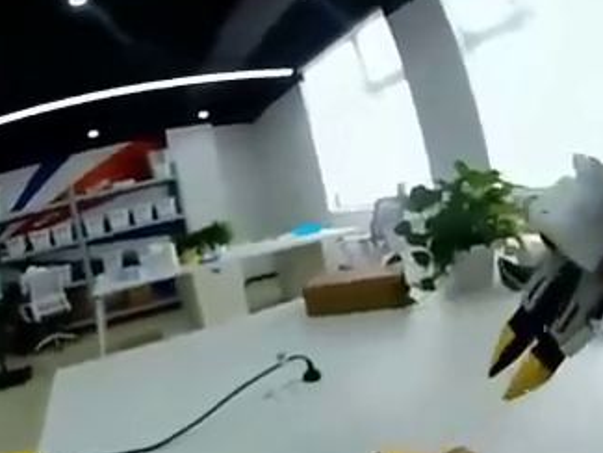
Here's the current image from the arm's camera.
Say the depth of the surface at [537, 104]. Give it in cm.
about 230.7 cm
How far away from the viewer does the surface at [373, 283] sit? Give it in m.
about 1.094 m
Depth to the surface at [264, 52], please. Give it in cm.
about 427.6 cm
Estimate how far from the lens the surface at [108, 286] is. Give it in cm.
about 306.9 cm
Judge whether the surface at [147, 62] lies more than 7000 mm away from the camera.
no
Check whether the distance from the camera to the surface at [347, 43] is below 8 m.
yes
